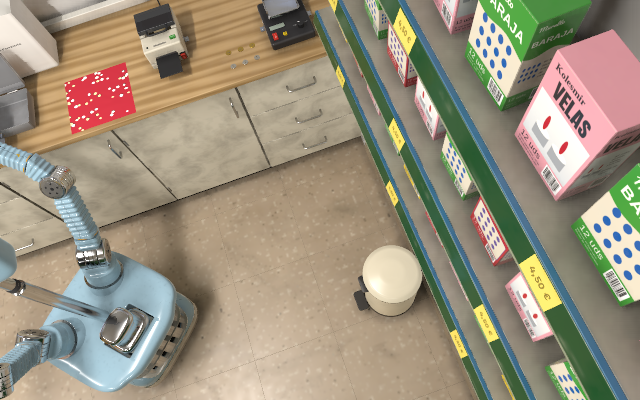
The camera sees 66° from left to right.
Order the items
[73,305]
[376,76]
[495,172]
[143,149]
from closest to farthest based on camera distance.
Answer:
[495,172]
[376,76]
[73,305]
[143,149]

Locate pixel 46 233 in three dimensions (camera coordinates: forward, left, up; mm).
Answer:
(2458, 1373, -168)

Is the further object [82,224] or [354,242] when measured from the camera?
[354,242]

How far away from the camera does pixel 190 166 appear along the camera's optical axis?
2354 millimetres

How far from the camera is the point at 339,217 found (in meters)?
2.578

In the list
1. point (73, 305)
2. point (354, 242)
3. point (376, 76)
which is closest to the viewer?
point (376, 76)

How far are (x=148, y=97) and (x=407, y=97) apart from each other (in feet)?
4.128

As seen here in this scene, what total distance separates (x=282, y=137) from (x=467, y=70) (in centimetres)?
177.9

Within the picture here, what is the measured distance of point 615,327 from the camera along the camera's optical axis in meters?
0.518

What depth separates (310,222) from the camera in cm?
258.4

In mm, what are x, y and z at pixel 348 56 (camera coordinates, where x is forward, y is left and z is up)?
(1432, -83, 420)

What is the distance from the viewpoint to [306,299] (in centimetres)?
242.8

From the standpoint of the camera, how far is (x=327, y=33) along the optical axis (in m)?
1.472

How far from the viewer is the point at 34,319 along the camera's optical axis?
8.321 feet

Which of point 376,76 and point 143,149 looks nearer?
point 376,76

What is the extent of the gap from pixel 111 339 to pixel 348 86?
134.2 centimetres

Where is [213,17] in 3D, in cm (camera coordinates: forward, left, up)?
(203.9, 44.4, 76.0)

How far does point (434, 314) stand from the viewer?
2.336 metres

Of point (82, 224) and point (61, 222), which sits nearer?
point (82, 224)

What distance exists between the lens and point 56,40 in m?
2.082

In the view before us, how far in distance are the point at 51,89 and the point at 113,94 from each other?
0.274 m

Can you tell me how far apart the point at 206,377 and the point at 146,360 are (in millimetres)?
431

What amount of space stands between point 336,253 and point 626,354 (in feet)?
6.607
